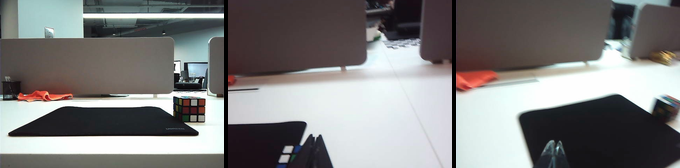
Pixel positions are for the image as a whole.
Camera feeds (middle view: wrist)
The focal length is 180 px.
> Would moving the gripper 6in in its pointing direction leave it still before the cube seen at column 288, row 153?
no
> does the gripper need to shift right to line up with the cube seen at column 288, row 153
no
